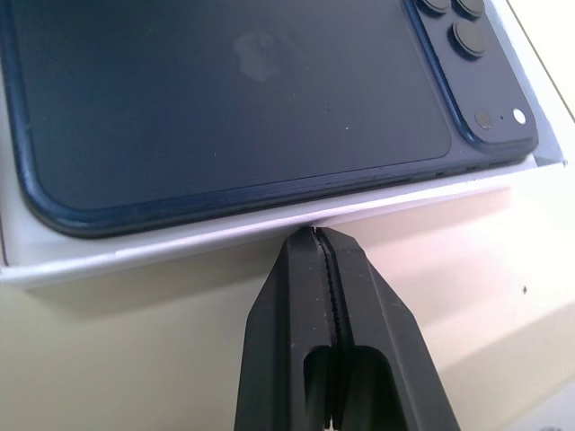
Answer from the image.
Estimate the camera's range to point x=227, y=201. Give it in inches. It's about 3.1 in away.
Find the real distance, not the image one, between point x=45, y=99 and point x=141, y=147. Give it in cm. Around 2.1 cm, point to point.
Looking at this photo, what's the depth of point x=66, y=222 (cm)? Point x=66, y=222 sits about 6.9 cm away.
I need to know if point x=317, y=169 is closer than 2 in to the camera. no
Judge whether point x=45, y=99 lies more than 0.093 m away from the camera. no
